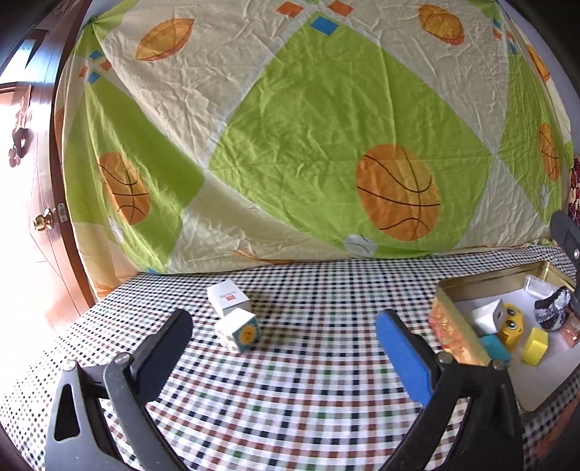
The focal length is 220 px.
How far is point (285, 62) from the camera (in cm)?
25.5
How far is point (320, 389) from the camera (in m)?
0.167
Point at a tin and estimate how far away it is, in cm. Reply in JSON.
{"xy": [450, 330], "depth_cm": 16.4}
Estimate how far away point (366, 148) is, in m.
0.293
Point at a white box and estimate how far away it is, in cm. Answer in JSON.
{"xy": [227, 297], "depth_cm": 29.0}
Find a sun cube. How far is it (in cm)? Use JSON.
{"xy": [239, 330], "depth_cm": 21.9}
